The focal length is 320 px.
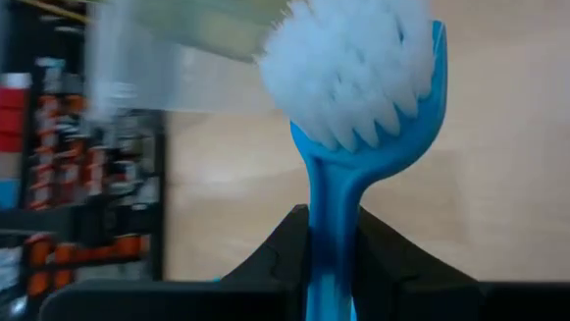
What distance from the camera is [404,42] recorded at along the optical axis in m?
0.070

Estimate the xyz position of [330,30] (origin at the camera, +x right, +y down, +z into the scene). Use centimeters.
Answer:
(1.1, -3.1, 7.5)

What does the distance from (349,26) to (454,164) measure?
0.121 m

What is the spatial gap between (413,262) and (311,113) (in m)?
0.039

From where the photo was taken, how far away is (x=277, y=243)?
0.243ft

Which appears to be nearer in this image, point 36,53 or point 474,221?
point 474,221

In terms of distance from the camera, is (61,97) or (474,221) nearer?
(474,221)

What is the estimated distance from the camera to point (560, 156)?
0.126 metres

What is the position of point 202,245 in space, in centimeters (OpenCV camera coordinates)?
(-11.8, 12.3, 45.6)

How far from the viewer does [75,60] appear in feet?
6.369

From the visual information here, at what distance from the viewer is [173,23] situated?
0.265m

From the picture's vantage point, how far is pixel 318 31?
7.6 cm

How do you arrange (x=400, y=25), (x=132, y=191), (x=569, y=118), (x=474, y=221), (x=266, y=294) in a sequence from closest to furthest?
(x=266, y=294) < (x=400, y=25) < (x=569, y=118) < (x=474, y=221) < (x=132, y=191)

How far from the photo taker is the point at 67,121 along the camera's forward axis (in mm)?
1885

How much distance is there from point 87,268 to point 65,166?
0.866 m

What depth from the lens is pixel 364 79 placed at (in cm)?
7.0

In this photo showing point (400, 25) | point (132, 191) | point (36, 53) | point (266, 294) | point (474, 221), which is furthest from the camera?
point (36, 53)

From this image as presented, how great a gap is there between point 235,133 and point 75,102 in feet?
6.490

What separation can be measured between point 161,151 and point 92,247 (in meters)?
0.212

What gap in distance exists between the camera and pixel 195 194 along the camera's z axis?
0.493 metres

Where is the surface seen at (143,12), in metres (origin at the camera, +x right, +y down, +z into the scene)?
(-0.112, -0.118, 0.253)

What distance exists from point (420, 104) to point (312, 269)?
0.160ft
